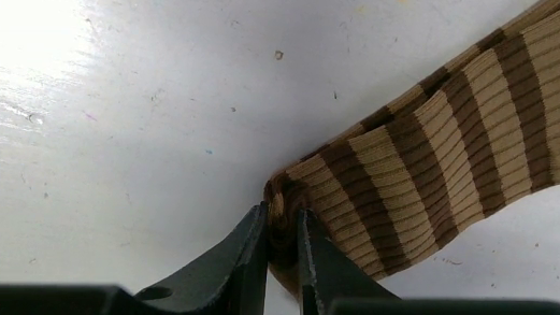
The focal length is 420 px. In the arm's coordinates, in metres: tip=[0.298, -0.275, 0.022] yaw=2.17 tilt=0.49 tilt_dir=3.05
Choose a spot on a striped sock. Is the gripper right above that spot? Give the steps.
Striped sock: pixel (536, 109)
Where the gripper would land: (282, 213)
Offset right in the image ~ 0.106 m
Offset up in the image ~ 0.027 m
Image right, in the arm's axes = (cos(yaw), sin(yaw)) = (cos(2.17), sin(2.17)) = (-0.564, 0.826)
Image up, in the arm's axes = (-sin(yaw), cos(yaw)) = (-0.826, -0.564)
Move = offset right * image right + offset up * image up = 0.106 * (-0.564, 0.826) + 0.027 * (-0.826, -0.564) = (-0.082, 0.072) m
Target = tip + move = (0.298, -0.275) + (-0.082, 0.072) = (0.216, -0.203) m
Distance to move = sqrt((-0.082)**2 + 0.072**2) = 0.109 m
Lined up (within 0.02 m)? 0.109 >= 0.02, so no
